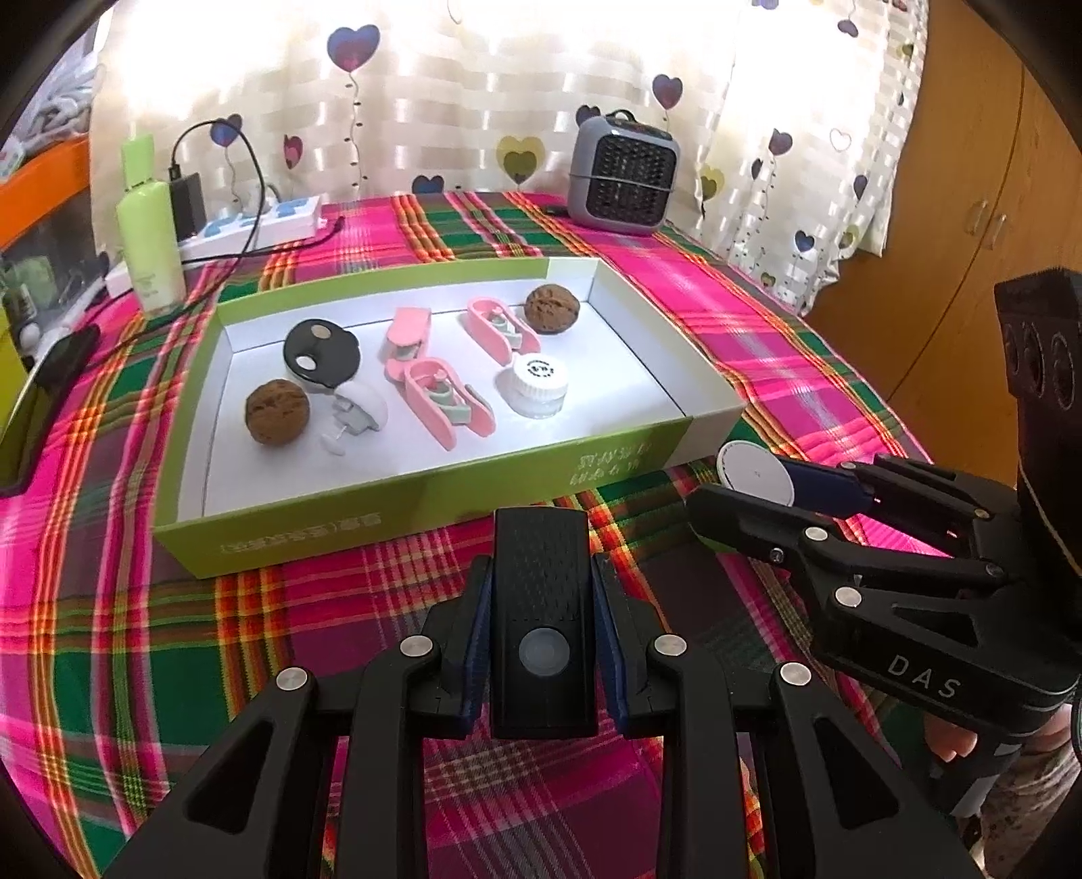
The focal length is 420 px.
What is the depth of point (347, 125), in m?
0.335
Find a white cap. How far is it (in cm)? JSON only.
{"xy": [539, 376], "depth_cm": 18.4}
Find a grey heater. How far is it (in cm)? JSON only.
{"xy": [625, 159], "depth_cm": 34.1}
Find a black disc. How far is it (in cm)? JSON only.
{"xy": [324, 343], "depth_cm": 18.1}
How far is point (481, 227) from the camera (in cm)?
35.9
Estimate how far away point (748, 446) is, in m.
0.143
